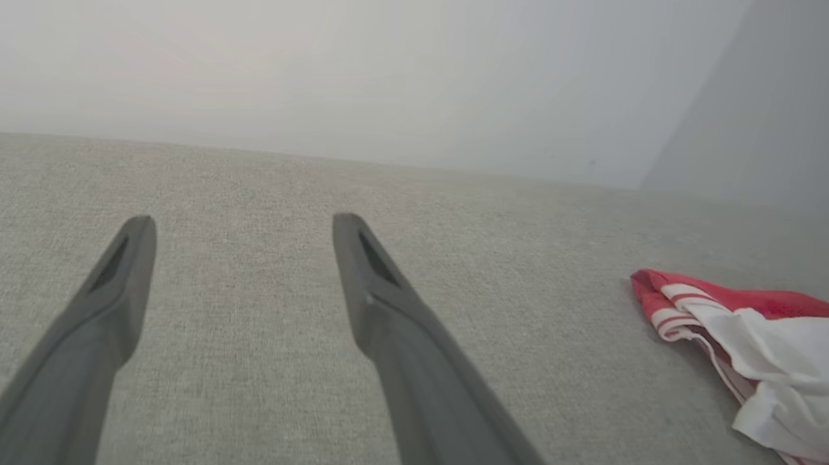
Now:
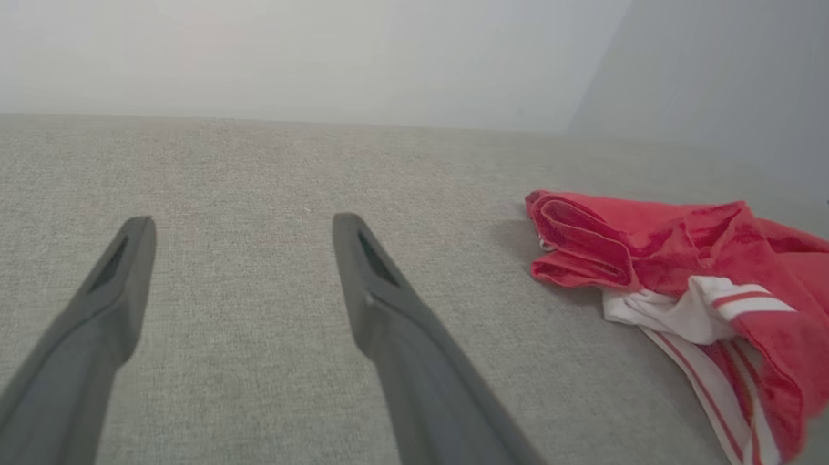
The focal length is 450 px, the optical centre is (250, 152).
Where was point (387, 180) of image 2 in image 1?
[469, 243]
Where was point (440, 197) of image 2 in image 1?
[531, 268]
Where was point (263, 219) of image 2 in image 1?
[338, 284]
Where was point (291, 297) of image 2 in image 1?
[377, 387]
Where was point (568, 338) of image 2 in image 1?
[694, 458]
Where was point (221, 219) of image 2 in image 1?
[292, 281]
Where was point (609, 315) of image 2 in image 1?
[738, 431]
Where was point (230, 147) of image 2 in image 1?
[295, 192]
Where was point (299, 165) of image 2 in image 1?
[370, 218]
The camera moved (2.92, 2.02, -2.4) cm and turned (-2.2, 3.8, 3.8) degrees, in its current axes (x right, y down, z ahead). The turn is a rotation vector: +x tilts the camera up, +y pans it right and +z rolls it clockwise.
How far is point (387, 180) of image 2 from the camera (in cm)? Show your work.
Same point in image 1: (469, 243)
Lens distortion: small
Without the rotation = (469, 243) rotated by (2.2, -3.8, -3.8) degrees = (437, 210)
Parallax in x = 437 − 387 = 50 px
Pixels from centre = 437 − 250 = 187 px
Depth = (focal length × move right − pixels from centre × move ahead) ÷ parallax = (450 × 2.92 − 187 × (-2.4)) ÷ 50 = (1314 − (-448.8)) ÷ 50 = 1762.8 ÷ 50 = 35.3 cm
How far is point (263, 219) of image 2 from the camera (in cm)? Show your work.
Same point in image 1: (338, 284)
Lens distortion: small
Without the rotation = (338, 284) rotated by (2.2, -3.8, -3.8) degrees = (314, 259)
Parallax in x = 314 − 263 = 51 px
Pixels from centre = 314 − 250 = 64 px
Depth = (focal length × move right − pixels from centre × move ahead) ÷ parallax = (450 × 2.92 − 64 × (-2.4)) ÷ 51 = (1314 − (-153.6)) ÷ 51 = 1467.6 ÷ 51 = 28.8 cm
